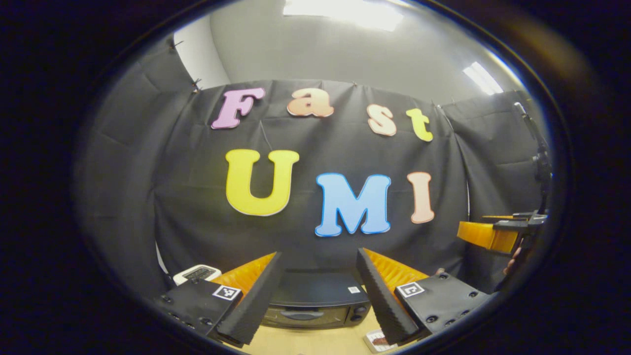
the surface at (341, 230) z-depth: 65.2 cm
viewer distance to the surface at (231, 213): 61.7 cm
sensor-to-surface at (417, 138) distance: 76.7 cm
